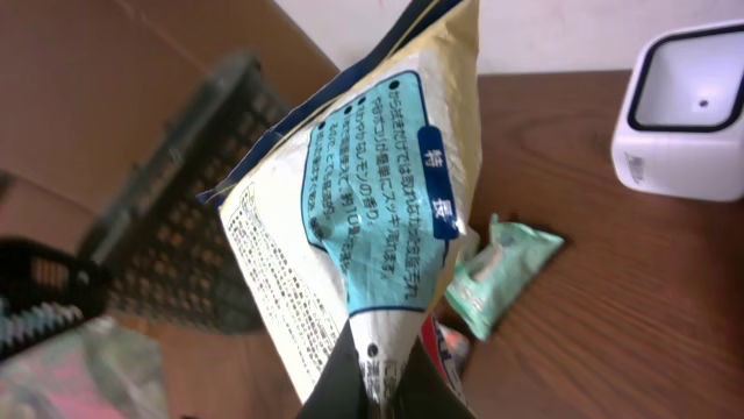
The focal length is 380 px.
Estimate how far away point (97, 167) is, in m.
0.767
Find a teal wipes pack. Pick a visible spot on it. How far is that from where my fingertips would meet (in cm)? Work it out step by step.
Where the fingertips would meet: pixel (367, 346), depth ~ 9.5 cm
Teal wipes pack: pixel (492, 279), depth ~ 36.3 cm
Forward = object depth - fingertip depth = 36.3 - 9.5 = 26.8 cm
Right of the fingertips ~ 12.0 cm
Down from the fingertips ~ 3.5 cm
Total distance = sqrt(forward**2 + right**2 + down**2) = sqrt(26.8**2 + 12.0**2 + 3.5**2) = 29.6 cm
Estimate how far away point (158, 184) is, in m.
0.471
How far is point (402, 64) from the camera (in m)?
0.104
